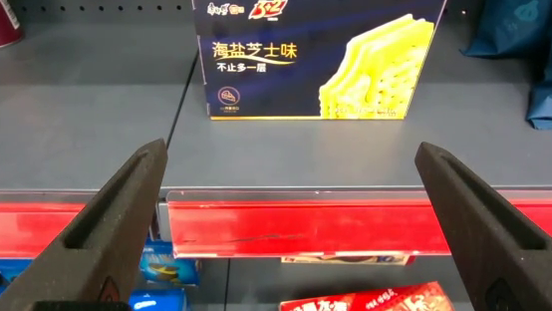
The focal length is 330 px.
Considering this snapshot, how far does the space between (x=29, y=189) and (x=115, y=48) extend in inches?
8.46

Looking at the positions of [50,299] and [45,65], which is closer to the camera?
[50,299]

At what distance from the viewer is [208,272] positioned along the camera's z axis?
62.9 centimetres

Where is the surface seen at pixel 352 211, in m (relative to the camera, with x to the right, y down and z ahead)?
(0.052, 0.039, 0.223)

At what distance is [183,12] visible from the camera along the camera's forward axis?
16.60 inches

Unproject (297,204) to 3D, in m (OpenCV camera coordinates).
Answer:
(0.015, 0.034, 0.221)

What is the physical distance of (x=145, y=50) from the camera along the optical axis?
0.37 meters

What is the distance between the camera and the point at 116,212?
8.5 centimetres

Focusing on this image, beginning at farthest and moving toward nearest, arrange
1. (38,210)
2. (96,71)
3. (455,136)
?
(96,71), (455,136), (38,210)

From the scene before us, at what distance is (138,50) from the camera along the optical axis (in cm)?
37.0

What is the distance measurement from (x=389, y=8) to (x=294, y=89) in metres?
0.09

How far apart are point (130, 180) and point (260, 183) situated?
13.4 cm

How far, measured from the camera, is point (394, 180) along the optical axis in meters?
0.23

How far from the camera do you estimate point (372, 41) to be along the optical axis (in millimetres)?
242

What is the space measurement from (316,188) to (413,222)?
0.235 ft

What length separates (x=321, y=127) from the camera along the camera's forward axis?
278mm

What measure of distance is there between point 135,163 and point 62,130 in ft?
0.68

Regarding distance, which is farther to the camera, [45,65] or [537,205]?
[45,65]

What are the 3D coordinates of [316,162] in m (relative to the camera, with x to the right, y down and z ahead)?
(0.030, 0.006, 0.244)

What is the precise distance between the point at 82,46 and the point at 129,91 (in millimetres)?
122

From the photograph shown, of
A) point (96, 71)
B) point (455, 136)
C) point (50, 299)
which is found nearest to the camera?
point (50, 299)

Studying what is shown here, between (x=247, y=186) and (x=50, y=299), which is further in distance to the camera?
(x=247, y=186)

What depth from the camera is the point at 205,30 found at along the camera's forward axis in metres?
0.23
